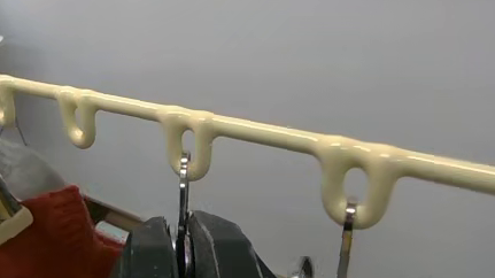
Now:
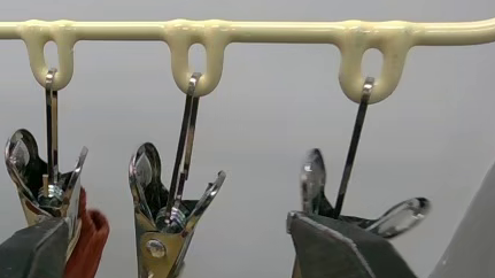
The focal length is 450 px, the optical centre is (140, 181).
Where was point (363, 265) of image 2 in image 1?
on the gripper
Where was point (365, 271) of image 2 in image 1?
on the gripper
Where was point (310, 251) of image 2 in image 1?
on the gripper
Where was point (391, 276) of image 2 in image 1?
on the gripper
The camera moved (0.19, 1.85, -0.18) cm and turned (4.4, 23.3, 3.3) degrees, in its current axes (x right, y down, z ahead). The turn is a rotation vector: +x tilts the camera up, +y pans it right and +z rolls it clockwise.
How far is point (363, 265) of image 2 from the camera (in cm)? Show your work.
Same point in image 1: it moves with the camera, so can't triangulate
Depth ≈ 7.4 cm
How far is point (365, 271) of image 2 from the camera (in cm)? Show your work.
Same point in image 1: it moves with the camera, so can't triangulate
Depth ≈ 7.3 cm
